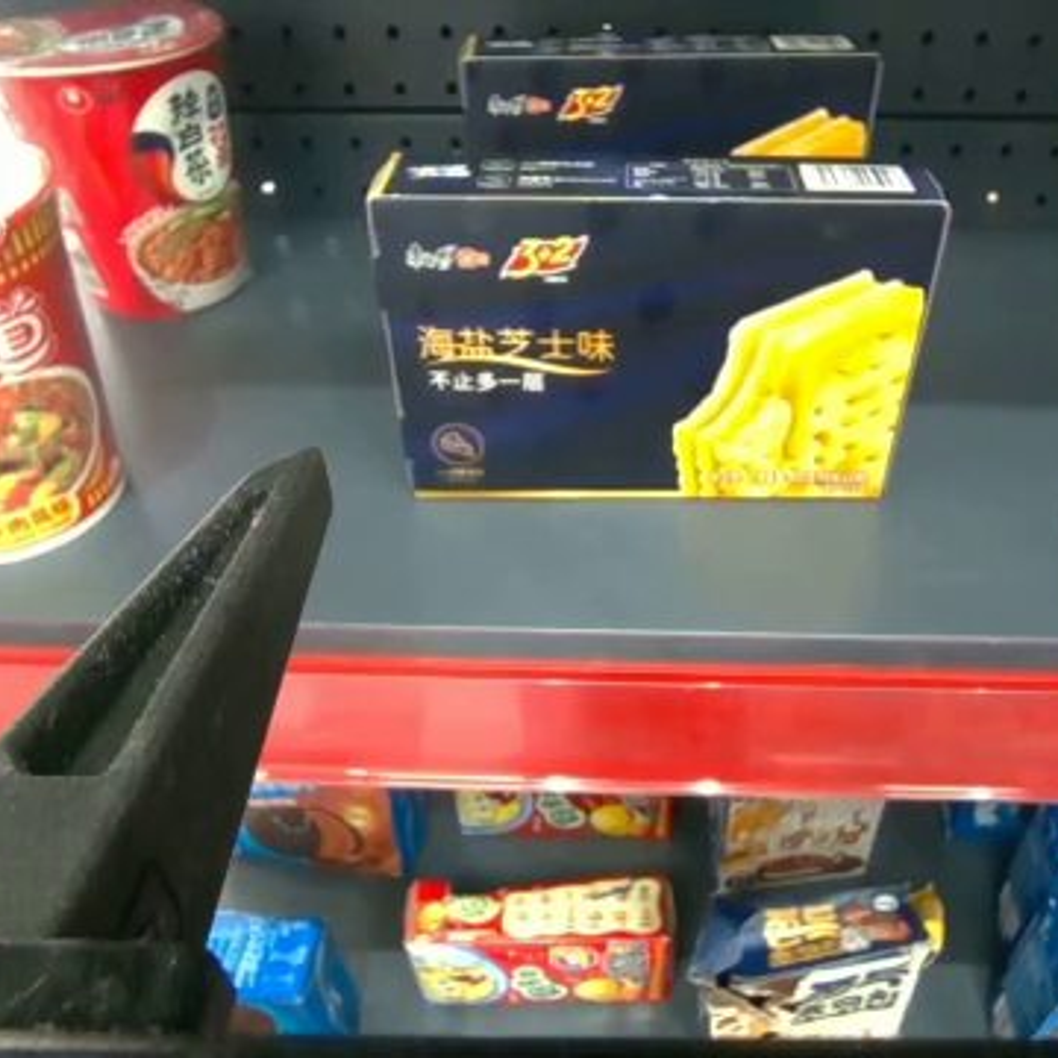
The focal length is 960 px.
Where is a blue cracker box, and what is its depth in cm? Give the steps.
Pixel: (656, 312)
Edge pixels: (382, 325), (920, 331)
Size in the image = √((920 - 382)² + (331 - 325)²) = 538 px
Real size ≈ 15.8 cm
Depth = focal length × real size / size in the image = 960 × 15.8 / 538 = 28.2 cm
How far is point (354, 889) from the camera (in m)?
0.64
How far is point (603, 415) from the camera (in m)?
0.30
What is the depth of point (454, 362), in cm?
29.0
